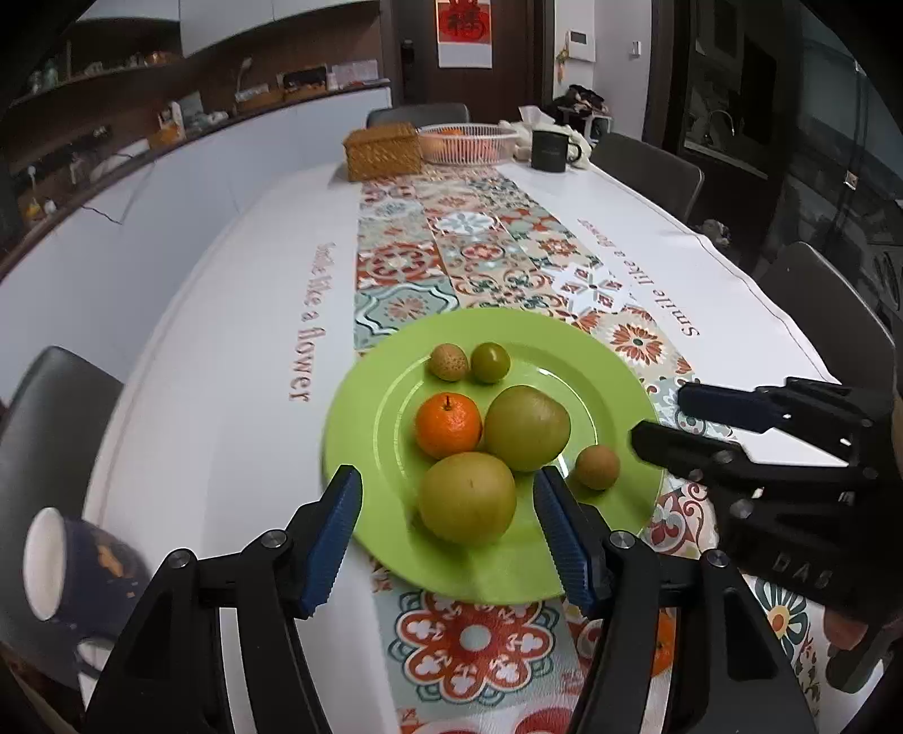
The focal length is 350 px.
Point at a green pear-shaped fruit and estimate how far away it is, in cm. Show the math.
Position in the image: (525, 429)
Edges: (491, 403), (558, 453)
Apparent span = √((558 − 491)² + (453 − 403)²) = 84 px
True span ≈ 4.7 cm
Depth = focal length × true span ÷ apparent span = 350 × 4.7 ÷ 84 = 19.6 cm
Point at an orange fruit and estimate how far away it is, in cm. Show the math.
Position in the image: (446, 424)
Edges: (415, 432), (479, 416)
Apparent span = √((479 − 415)² + (432 − 416)²) = 66 px
True span ≈ 3.9 cm
Depth = focal length × true span ÷ apparent span = 350 × 3.9 ÷ 66 = 20.7 cm
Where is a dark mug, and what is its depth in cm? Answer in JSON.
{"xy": [550, 146], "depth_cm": 61.7}
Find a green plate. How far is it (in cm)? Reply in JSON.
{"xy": [377, 401], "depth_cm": 23.4}
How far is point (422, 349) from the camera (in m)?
0.263
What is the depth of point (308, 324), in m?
0.319
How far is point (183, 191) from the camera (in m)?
0.921
